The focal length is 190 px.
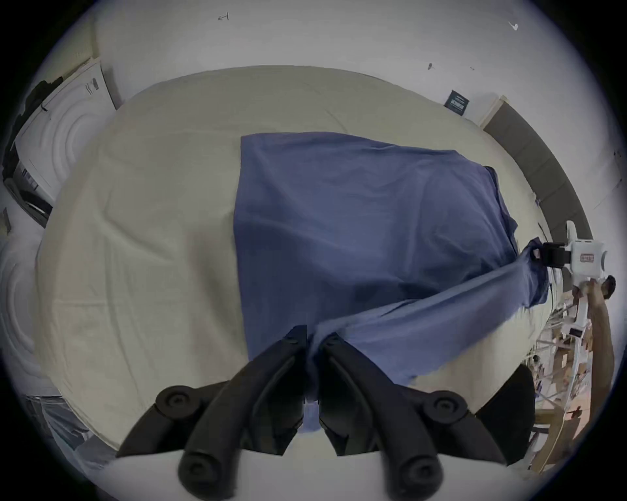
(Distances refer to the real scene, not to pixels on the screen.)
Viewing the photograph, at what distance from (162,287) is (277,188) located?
0.17 m

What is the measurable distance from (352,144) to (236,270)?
25.8 centimetres

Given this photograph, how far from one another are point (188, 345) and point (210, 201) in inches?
6.17

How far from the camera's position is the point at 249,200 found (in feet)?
0.65

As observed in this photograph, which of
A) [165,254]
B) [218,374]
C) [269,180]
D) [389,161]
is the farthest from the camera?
[389,161]

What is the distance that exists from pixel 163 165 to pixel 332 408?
34.1cm

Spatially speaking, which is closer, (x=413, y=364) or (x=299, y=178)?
(x=413, y=364)

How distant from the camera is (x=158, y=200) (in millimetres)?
179

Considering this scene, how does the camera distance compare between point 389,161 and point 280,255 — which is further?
point 389,161

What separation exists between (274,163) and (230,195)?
0.238ft

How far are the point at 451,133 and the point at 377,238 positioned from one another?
58.6 centimetres

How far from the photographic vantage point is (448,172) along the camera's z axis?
11.72 inches

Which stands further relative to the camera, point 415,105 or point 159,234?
point 415,105

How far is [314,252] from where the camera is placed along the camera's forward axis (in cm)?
18.6

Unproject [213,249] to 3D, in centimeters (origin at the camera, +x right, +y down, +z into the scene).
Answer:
(-10.2, -0.2, 17.2)

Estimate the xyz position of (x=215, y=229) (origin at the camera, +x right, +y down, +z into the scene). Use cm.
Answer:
(-10.5, -2.3, 17.9)

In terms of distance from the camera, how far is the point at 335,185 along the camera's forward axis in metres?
0.23

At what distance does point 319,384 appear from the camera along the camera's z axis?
0.09m

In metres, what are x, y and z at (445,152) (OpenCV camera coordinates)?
(0.304, -0.229, 0.316)

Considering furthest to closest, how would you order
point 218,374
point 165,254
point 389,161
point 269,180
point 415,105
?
point 415,105 > point 389,161 > point 269,180 > point 165,254 > point 218,374

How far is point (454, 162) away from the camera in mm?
312

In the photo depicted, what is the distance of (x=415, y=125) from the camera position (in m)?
0.37

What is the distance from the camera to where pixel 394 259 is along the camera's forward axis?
195 mm
